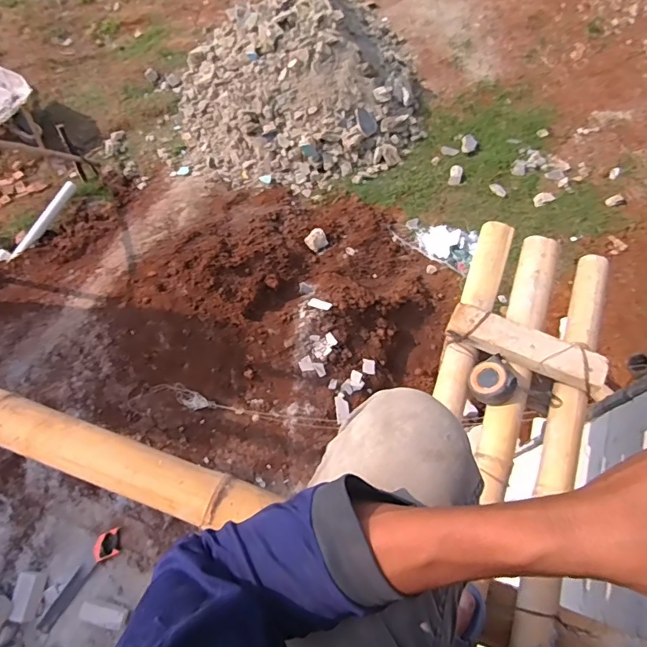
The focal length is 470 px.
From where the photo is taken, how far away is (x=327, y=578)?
11.86 inches

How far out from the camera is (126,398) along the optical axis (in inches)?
105.41

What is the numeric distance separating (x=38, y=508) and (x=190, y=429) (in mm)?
837

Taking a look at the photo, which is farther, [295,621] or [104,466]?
[104,466]

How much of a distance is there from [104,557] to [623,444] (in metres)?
2.377

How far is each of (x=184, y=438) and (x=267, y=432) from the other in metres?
0.449

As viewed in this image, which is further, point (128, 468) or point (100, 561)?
point (100, 561)

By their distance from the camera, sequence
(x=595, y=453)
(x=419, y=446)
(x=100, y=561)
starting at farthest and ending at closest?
(x=100, y=561) → (x=595, y=453) → (x=419, y=446)

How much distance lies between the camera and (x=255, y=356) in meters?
2.754

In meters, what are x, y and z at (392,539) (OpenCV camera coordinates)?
(0.043, 0.132, 0.290)

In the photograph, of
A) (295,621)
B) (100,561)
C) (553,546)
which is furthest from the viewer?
(100,561)

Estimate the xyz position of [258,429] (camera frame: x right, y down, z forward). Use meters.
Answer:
(-0.363, 0.596, 2.643)

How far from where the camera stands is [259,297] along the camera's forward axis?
2942 millimetres

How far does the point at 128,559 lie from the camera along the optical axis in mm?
2348

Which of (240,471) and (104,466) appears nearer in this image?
(104,466)

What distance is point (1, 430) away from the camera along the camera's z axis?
2.784 ft

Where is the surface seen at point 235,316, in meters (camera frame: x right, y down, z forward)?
(-0.521, -0.039, 2.785)

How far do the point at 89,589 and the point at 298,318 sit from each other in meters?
1.749

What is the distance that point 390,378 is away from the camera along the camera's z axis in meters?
2.932

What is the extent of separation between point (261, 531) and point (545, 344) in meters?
0.623

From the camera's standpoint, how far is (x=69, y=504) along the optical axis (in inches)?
94.71

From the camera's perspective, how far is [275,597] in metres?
0.315

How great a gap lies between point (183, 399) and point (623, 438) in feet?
7.212
